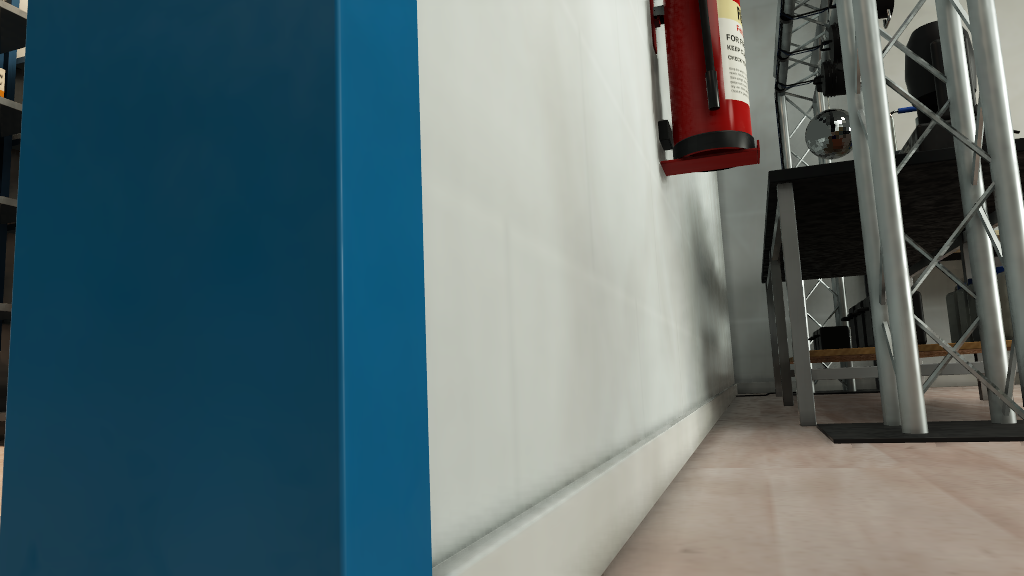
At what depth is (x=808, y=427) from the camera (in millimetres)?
1805

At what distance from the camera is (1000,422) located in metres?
1.556

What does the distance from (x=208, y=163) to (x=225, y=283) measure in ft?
0.146

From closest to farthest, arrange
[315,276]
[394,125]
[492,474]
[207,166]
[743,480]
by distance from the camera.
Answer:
[315,276], [207,166], [394,125], [492,474], [743,480]

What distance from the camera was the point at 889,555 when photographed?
21.95 inches

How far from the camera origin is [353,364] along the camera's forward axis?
8.87 inches

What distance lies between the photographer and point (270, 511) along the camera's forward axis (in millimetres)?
222

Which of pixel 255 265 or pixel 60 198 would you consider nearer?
pixel 255 265

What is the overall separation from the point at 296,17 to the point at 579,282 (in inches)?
15.69

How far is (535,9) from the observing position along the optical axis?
54.2cm

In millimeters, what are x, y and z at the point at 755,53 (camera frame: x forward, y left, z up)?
(4977, -1746, 1681)

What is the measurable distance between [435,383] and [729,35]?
3.915 ft

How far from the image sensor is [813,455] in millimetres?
1220

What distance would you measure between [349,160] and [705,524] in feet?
1.971

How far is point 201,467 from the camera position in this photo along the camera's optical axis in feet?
0.763

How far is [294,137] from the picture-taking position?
0.235 m

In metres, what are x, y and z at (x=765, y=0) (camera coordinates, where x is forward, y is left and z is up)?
(4.996, -1.824, 2.069)

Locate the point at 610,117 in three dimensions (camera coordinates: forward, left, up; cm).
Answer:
(83.4, -11.8, 20.5)

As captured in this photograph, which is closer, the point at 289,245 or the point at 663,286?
the point at 289,245

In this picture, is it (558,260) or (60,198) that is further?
(558,260)

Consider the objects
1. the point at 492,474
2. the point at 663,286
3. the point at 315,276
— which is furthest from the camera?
the point at 663,286

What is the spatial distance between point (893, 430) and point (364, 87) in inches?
62.57

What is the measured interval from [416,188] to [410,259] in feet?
0.102
